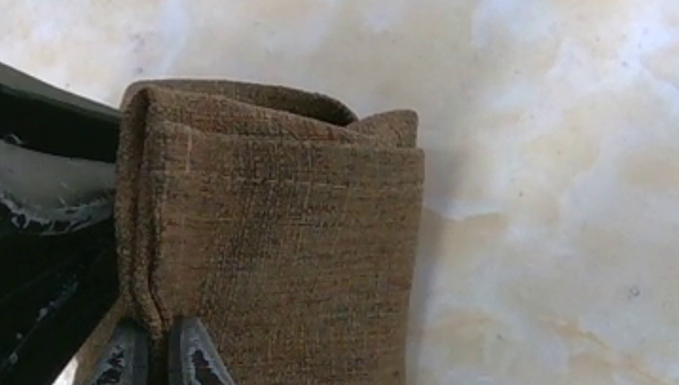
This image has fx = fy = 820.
**Question:** Compute the depth of pixel 190,25 in camera coordinates.
**Answer:** 22.8 centimeters.

**Question:** camera to pixel 404,29 longer than camera to pixel 306,366? True or false?
**Answer:** True.

**Question:** What's the length of the vector from pixel 300,131 to pixel 404,29?
**Answer:** 6.8 centimeters.

**Question:** What is the distance between pixel 306,366 and pixel 499,270, measured point to point?
**Answer:** 5.8 centimeters.

**Question:** What is the depth value of pixel 300,131?
**Answer:** 15.9 centimeters.

**Question:** What distance separates pixel 82,241 from the camera?
**Answer:** 14.3 centimeters.

